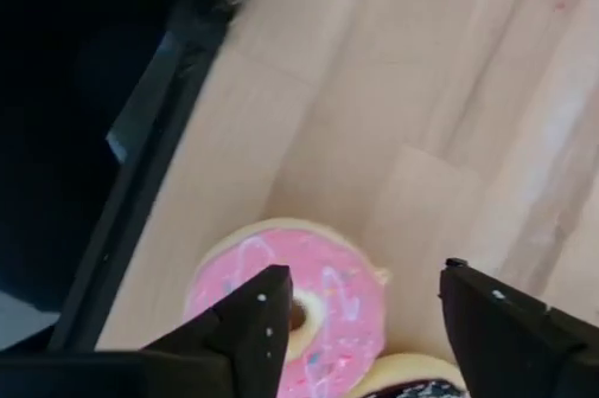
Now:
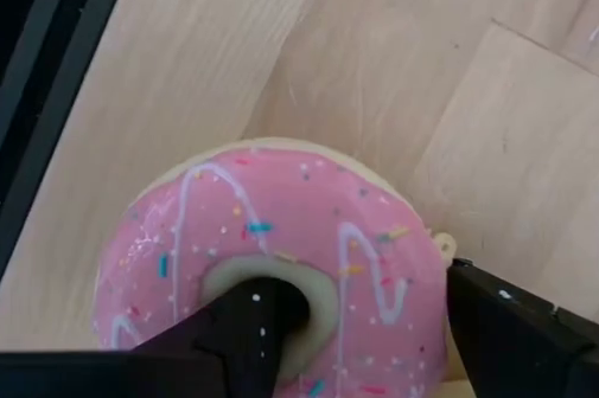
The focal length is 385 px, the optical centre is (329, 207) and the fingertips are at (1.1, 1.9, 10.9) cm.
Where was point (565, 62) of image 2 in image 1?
[448, 165]
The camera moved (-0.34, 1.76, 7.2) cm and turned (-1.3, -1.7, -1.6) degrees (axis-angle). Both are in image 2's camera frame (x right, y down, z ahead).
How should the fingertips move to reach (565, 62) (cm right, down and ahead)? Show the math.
In image 1: (448, 165)
Lens distortion: small
Without the rotation = (448, 165) rotated by (1.3, 1.7, 1.6) degrees = (462, 159)
Disparity in x = 462 - 565 = -103 px
Pixels from centre = 462 - 329 = 133 px
Depth = (focal length * move right - pixels from centre * move ahead) / disparity = (385 * (-0.34) - 133 * 7.2) / (-103) = (-130.9 - 957.6) / (-103) = -1088.5 / (-103) = 10.6 cm
Right of the camera = (x - centre x) * depth / focal length = (565 - 329) * 10.6 / 385 = 6.5 cm
Down from the camera = (y - centre y) * depth / focal length = (62 - 207) * 10.6 / 385 = -4.0 cm
From the fingertips = (right, down, depth) - fingertips = (6.5, -4.0, 10.6) - (1.1, 1.9, 10.9) = (5.4, -5.9, -0.3) cm
Between the fingers? no
